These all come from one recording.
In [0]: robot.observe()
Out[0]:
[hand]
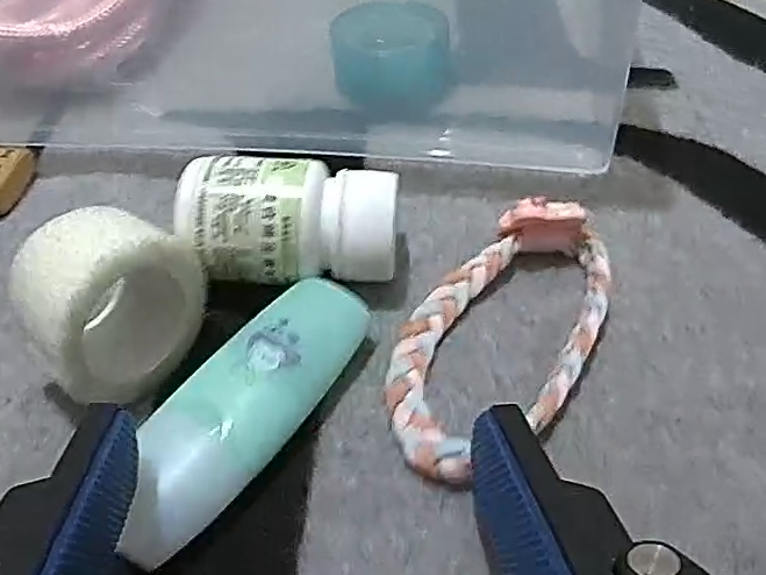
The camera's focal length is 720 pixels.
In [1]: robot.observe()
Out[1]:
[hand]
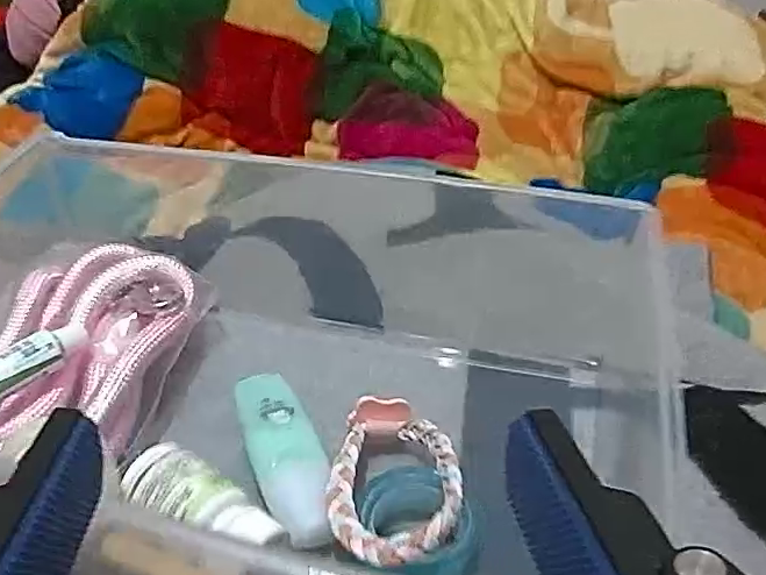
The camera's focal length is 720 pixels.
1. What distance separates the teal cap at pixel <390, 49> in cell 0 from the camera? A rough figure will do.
17 centimetres
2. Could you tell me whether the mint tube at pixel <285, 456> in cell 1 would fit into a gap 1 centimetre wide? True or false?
false
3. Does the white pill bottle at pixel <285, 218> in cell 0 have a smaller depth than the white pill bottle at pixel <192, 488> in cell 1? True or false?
true
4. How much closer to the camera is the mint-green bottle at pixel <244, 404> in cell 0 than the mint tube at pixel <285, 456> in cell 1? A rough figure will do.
9 centimetres
